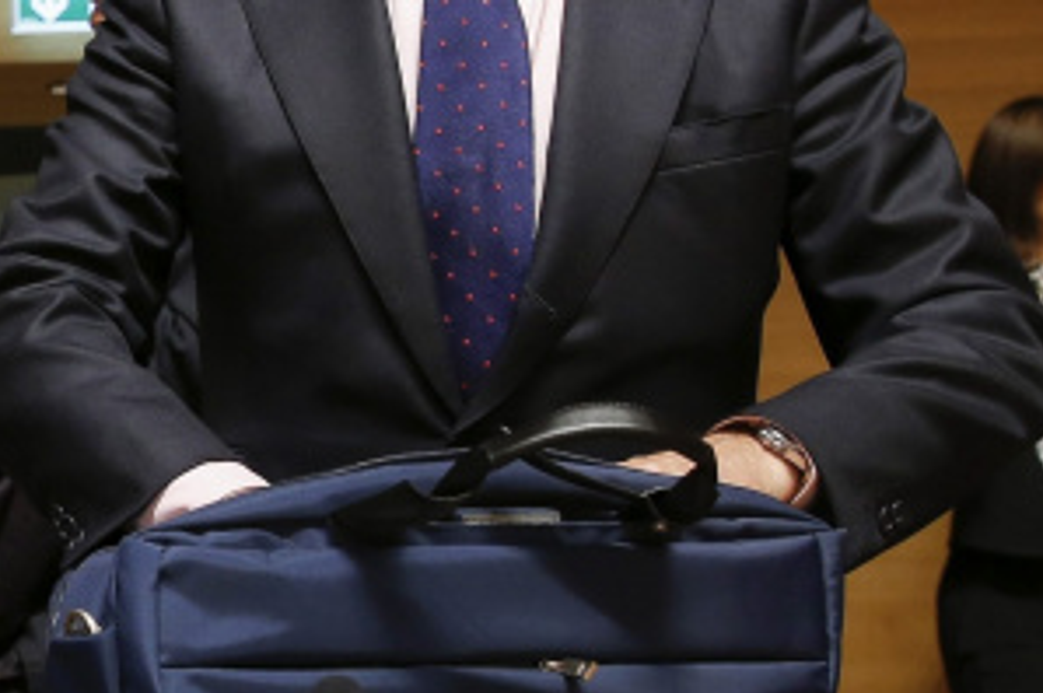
Query: Camera distance of the wristwatch? In m, please.
Result: 1.86 meters.
Query: Figure out the depth difference between the surface at (652, 162) and the closer surface at (652, 645)
In m, please.
Result: 0.30 meters.
Query: How far is it from the bag leather handle at (540, 456) over to the wristwatch at (778, 449)? In m, please.
Result: 0.23 meters.
